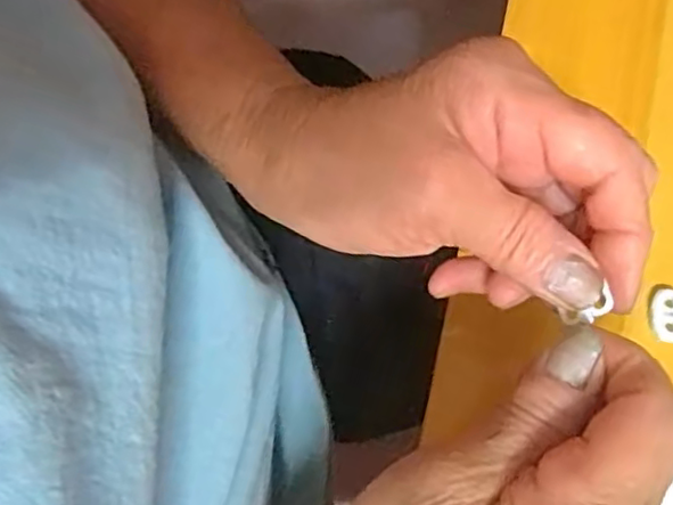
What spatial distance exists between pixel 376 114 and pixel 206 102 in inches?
2.55

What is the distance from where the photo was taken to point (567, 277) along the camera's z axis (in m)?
0.210

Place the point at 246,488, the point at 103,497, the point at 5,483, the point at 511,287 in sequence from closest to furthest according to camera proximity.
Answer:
the point at 5,483, the point at 103,497, the point at 511,287, the point at 246,488

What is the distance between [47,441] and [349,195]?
10.2cm

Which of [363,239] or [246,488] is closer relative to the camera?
[363,239]

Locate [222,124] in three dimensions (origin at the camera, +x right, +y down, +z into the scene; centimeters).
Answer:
(-3.6, -4.2, 23.8)

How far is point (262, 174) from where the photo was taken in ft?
0.749

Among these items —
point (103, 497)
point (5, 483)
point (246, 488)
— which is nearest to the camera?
point (5, 483)

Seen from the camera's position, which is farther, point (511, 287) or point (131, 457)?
point (511, 287)

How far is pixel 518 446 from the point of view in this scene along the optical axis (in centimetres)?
19.4

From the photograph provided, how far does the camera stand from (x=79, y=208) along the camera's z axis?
0.210 m

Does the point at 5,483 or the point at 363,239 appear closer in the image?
the point at 5,483

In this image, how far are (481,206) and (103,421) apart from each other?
4.85 inches

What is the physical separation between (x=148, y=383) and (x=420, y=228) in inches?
3.73

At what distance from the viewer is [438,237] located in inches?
8.14

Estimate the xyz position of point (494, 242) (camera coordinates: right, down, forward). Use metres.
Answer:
(0.047, -0.003, 0.207)

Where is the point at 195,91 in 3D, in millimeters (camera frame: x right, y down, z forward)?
(-46, -53, 244)

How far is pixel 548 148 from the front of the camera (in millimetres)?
203

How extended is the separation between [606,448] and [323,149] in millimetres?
116

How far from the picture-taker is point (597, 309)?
0.213 m

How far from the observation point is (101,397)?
0.207m

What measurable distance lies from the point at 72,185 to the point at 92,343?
0.045 metres

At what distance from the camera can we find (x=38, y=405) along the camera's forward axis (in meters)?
0.186
